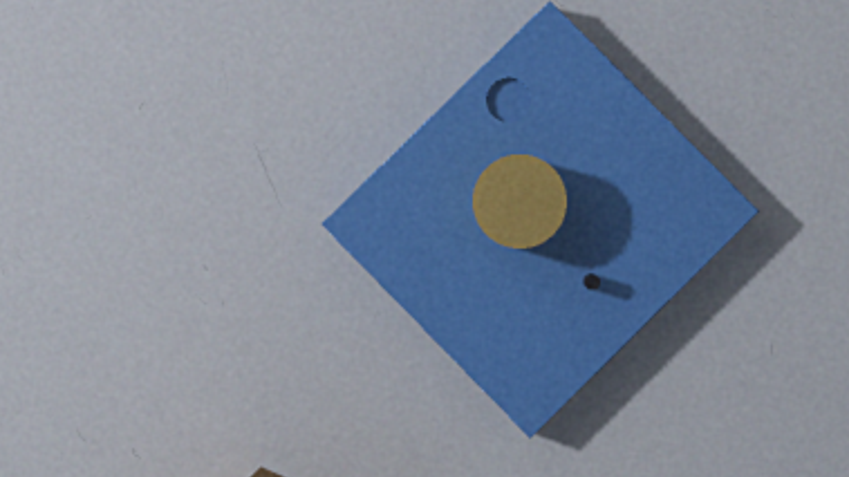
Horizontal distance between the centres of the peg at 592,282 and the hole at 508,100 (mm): 83
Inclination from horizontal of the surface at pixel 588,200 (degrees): 0
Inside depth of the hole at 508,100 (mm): 4
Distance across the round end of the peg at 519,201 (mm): 38
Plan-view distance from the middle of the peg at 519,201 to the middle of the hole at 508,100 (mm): 43
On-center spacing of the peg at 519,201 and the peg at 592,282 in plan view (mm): 44
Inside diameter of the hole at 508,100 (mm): 19
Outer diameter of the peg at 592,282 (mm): 7
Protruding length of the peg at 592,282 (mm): 14
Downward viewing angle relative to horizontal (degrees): 87
